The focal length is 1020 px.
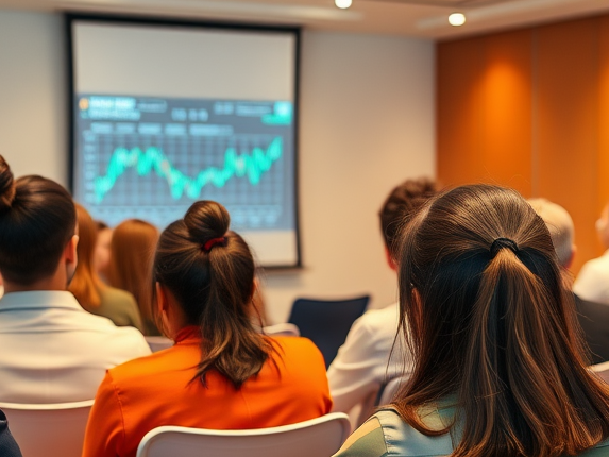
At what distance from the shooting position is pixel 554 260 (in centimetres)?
147

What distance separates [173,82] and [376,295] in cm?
262

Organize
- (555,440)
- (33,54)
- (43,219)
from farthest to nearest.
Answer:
1. (33,54)
2. (43,219)
3. (555,440)

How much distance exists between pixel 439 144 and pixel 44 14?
3.55 m

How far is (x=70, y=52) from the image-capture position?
7.51m

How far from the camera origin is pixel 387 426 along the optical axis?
136 cm

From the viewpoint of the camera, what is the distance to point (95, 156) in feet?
25.1

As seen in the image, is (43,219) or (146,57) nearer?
(43,219)

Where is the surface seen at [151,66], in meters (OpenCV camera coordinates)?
(-1.15, -1.21, 7.77)

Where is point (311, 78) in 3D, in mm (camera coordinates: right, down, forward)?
(62, -1244, 8556)

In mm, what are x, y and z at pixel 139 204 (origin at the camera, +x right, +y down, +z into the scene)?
(-1251, -180, 7796)

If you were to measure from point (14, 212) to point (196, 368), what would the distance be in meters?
0.83

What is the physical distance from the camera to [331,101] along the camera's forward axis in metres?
8.64

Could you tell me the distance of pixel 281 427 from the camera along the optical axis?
1.97 metres

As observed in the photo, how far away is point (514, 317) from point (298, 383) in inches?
38.4

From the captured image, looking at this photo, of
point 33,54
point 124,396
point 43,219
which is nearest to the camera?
point 124,396

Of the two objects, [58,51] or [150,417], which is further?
[58,51]

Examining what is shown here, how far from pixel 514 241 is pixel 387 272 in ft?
25.0

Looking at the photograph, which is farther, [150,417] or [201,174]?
[201,174]

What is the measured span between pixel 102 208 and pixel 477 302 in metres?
6.52

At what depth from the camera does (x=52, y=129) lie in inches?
300

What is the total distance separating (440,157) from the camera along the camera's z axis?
9.11 metres

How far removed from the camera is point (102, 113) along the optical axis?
7655 mm
